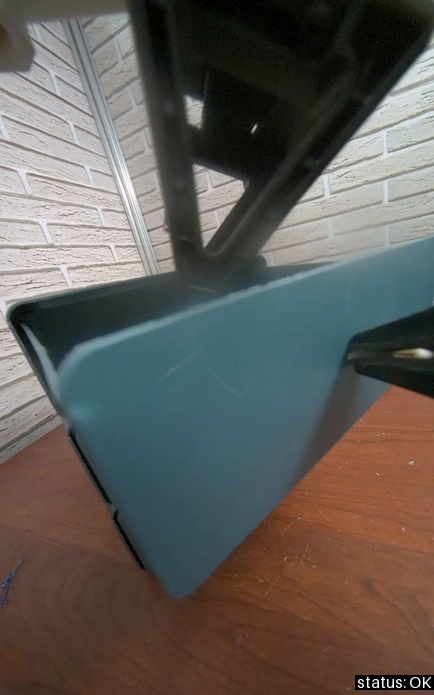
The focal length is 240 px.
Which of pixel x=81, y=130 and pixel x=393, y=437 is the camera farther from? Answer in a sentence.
Depth comparison of pixel x=81, y=130 and pixel x=393, y=437: the farther is pixel x=81, y=130.

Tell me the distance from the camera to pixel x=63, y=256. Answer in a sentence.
Seen from the camera, pixel x=63, y=256 lies at a depth of 57 cm.

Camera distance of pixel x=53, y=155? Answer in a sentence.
Pixel x=53, y=155 appears at a camera distance of 56 cm.

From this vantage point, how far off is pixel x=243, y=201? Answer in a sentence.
Looking through the camera, pixel x=243, y=201 is about 10 cm away.

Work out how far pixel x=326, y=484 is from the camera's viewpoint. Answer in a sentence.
Relative to the camera, pixel x=326, y=484 sits at a depth of 25 cm.

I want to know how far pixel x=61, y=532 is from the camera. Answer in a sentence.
From the look of it, pixel x=61, y=532 is 26 cm from the camera.

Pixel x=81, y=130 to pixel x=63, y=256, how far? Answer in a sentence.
Taking depth into account, pixel x=81, y=130 and pixel x=63, y=256 are 36 cm apart.

